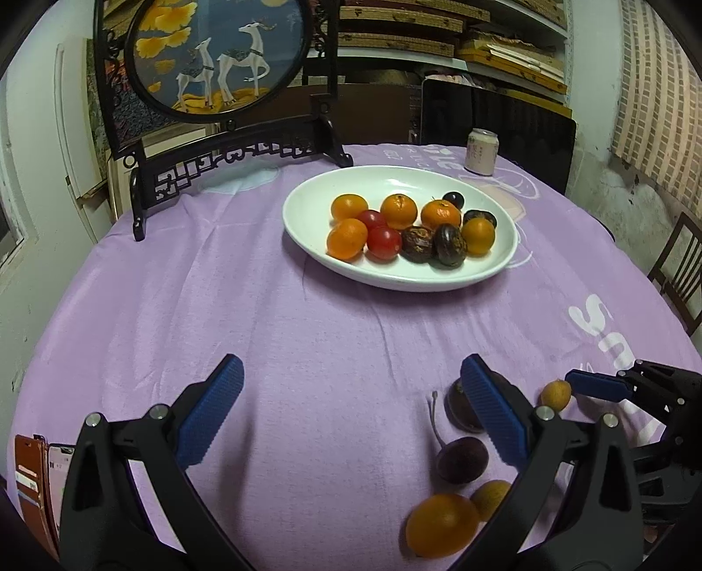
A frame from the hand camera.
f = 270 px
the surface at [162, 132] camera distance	0.84m
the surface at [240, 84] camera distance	0.32m
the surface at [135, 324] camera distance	0.19m
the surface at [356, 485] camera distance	0.12m
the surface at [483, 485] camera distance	0.10m
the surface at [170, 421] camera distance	0.06m
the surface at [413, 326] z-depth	0.20m
